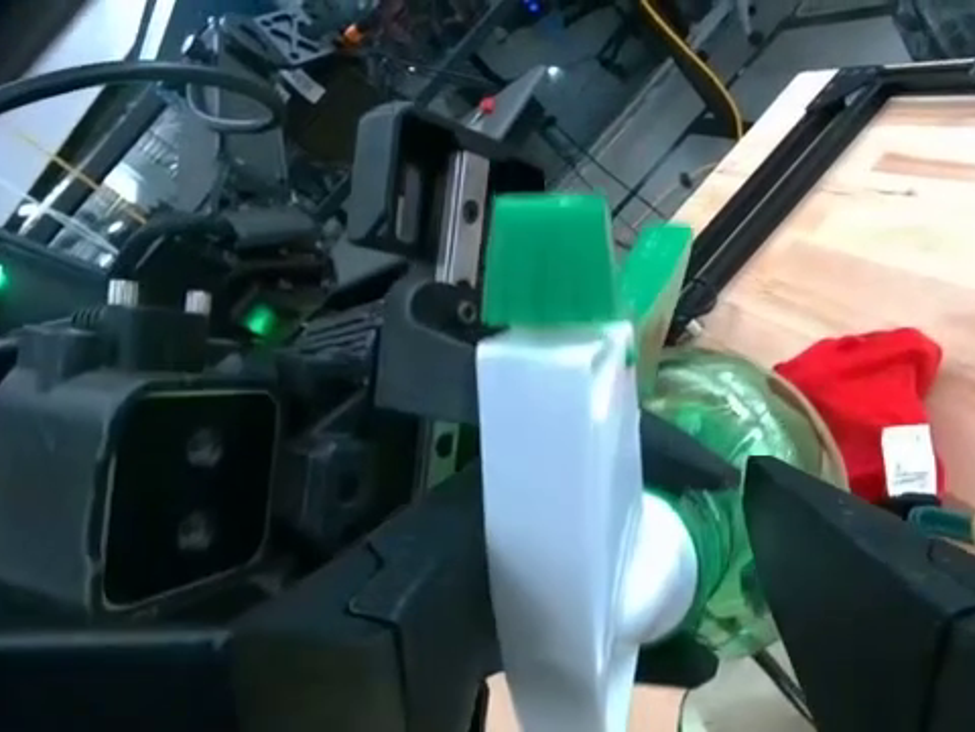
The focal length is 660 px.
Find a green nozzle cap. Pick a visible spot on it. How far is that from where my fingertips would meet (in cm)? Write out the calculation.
Where the fingertips would meet: pixel (637, 478), depth ≈ 10.9 cm
Green nozzle cap: pixel (549, 265), depth ≈ 7.2 cm
Forward = object depth - fingertip depth = 7.2 - 10.9 = -3.7 cm
Right of the fingertips ≈ -1.3 cm
Down from the fingertips ≈ -3.0 cm
Distance = √(forward² + right² + down²) = √((-3.7)² + (-1.3)² + (-3.0)²) = 4.9 cm
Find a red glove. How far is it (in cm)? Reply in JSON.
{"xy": [860, 375], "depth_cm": 41.1}
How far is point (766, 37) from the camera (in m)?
3.122
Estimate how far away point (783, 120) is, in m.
0.773
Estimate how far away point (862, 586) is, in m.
0.072
